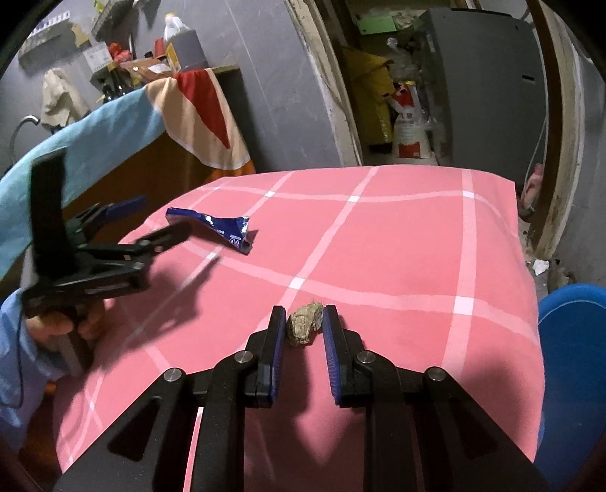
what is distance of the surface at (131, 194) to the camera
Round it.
About 32 centimetres
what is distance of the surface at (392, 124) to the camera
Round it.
About 123 centimetres
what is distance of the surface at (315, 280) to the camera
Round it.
About 15 centimetres
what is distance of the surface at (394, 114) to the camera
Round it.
About 118 centimetres
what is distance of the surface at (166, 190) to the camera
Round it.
About 39 centimetres
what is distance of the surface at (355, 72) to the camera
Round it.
About 105 centimetres
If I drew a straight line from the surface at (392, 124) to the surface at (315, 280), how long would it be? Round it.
About 148 centimetres
